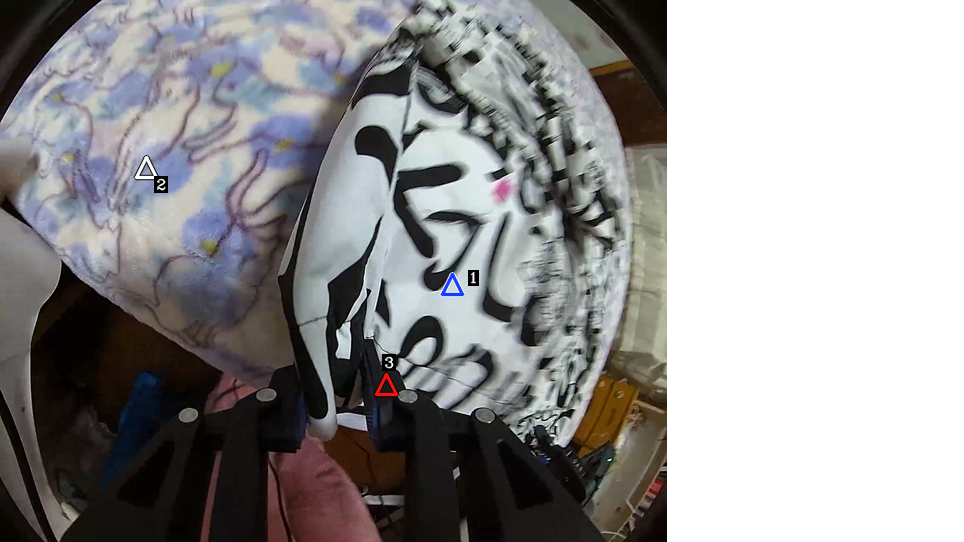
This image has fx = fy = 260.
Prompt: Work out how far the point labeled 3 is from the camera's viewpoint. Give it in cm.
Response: 8.6 centimetres.

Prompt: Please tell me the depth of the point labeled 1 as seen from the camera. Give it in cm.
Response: 16.4 centimetres.

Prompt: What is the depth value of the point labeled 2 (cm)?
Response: 12.2 centimetres.

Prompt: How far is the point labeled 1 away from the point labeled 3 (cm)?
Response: 10.7 centimetres.

